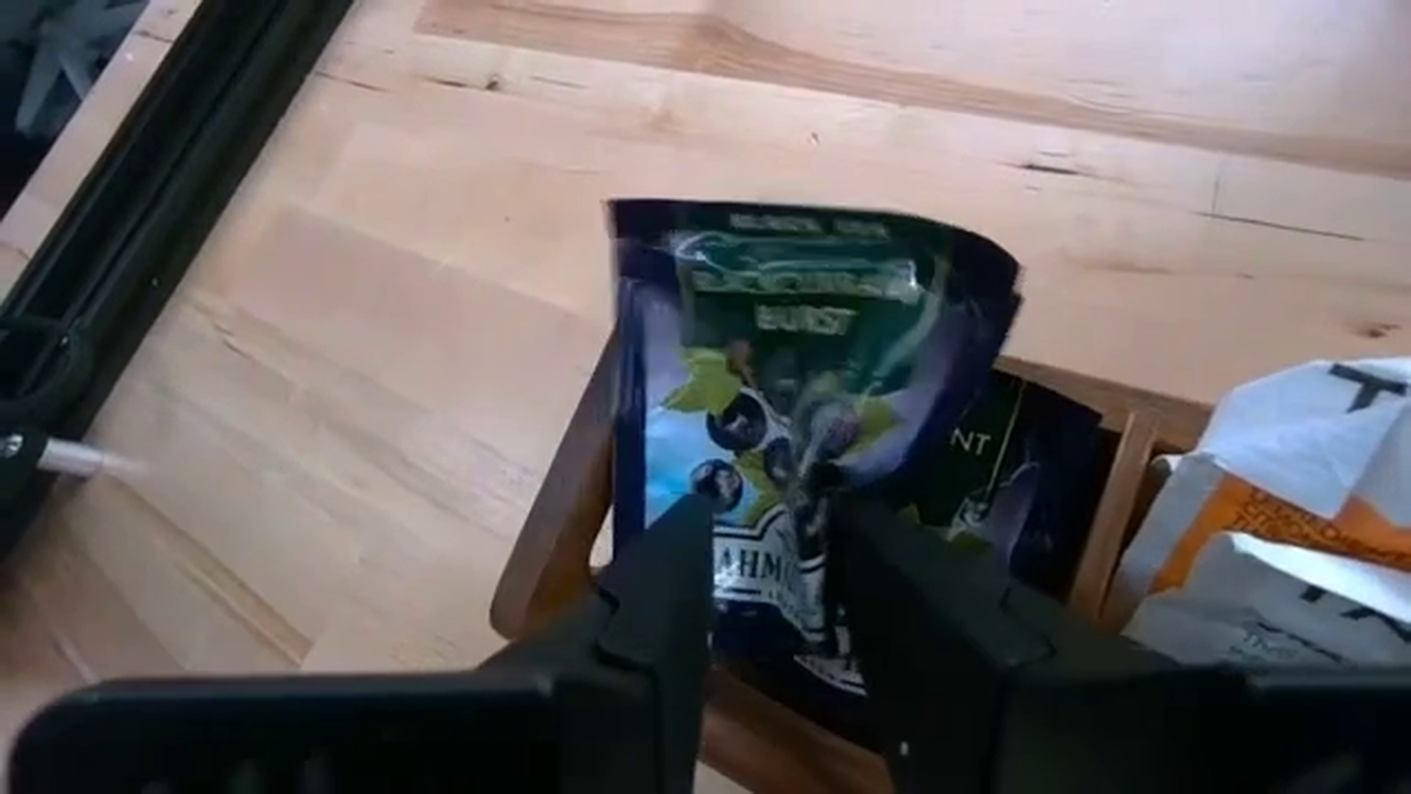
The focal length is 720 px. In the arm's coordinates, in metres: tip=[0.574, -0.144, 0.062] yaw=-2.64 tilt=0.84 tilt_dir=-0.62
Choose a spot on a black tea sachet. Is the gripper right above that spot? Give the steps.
Black tea sachet: pixel (799, 420)
Going straight down, the gripper lands at: (782, 521)
Offset right in the picture: about 0.007 m
Offset up in the picture: about 0.011 m
Picture right, in the arm's axes = (cos(yaw), sin(yaw)) = (cos(-2.64), sin(-2.64)) = (-0.877, -0.481)
Picture up, in the arm's axes = (-sin(yaw), cos(yaw)) = (0.481, -0.877)
Move = offset right * picture right + offset up * picture up = 0.007 * (-0.877, -0.481) + 0.011 * (0.481, -0.877) = (-0.001, -0.013) m
New position = tip + move = (0.574, -0.144) + (-0.001, -0.013) = (0.573, -0.157) m
Length of the move = sqrt((-0.001)^2 + (-0.013)^2) = 0.013 m
Lined up (within 0.02 m)? 0.013 < 0.02, so yes
